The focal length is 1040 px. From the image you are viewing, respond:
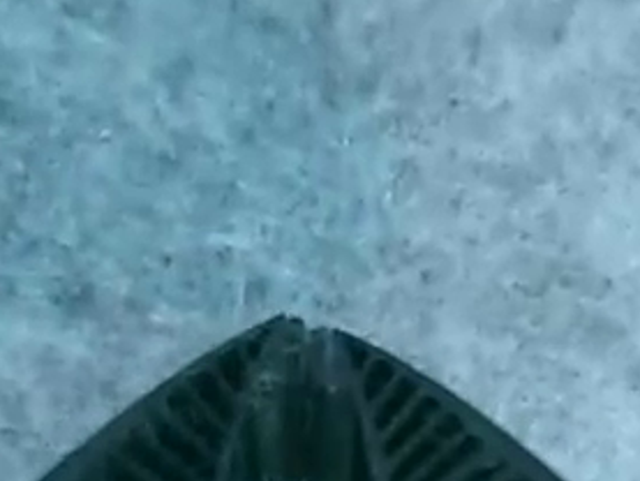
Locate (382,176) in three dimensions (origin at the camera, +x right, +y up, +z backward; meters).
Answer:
(0.008, 0.008, -0.129)

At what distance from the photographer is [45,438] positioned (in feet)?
0.448

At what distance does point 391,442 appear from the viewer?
0.345 feet

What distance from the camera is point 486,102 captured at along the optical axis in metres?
0.127

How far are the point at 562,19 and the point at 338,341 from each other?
0.048m

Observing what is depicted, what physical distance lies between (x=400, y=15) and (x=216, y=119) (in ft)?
0.086

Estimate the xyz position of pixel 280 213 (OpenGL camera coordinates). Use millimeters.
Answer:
(-5, 3, -131)

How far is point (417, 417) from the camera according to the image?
0.108 meters

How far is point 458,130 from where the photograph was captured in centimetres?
12.8

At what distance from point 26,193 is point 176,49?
26 mm

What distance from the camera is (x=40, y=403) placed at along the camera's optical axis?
0.445ft

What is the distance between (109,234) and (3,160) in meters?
0.016

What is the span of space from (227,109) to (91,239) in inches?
0.92

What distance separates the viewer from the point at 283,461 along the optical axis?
4.50 inches

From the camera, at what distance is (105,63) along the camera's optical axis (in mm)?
128

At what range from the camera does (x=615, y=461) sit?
13.7 cm

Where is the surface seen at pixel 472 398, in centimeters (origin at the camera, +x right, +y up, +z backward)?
(2.0, -2.0, -13.5)
